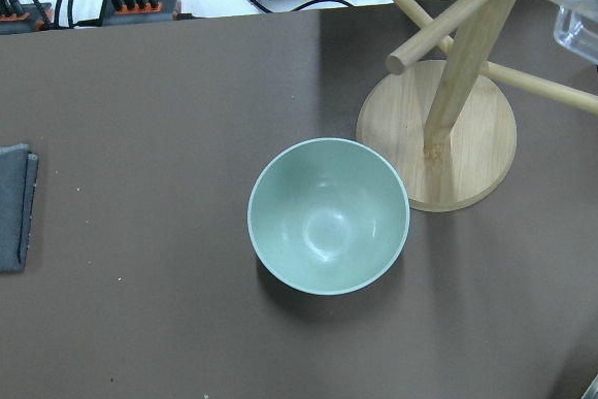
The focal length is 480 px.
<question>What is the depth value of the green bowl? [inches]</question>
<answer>Approx. 17.3 inches</answer>
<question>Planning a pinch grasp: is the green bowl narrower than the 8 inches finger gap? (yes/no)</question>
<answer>Yes</answer>
